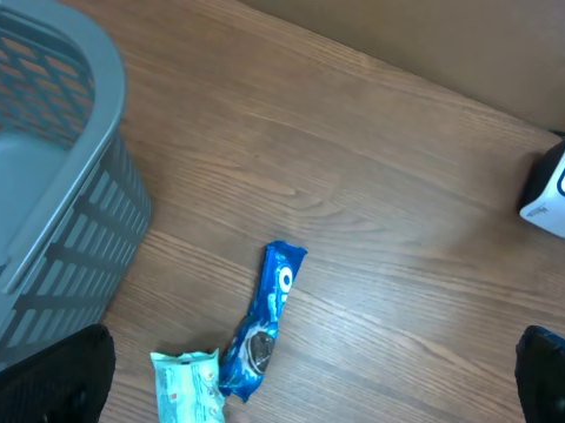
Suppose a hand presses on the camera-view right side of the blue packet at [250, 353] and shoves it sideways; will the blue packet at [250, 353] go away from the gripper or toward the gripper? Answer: away from the gripper
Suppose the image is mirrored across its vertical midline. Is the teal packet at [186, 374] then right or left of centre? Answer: right
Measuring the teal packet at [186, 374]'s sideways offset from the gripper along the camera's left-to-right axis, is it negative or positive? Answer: negative
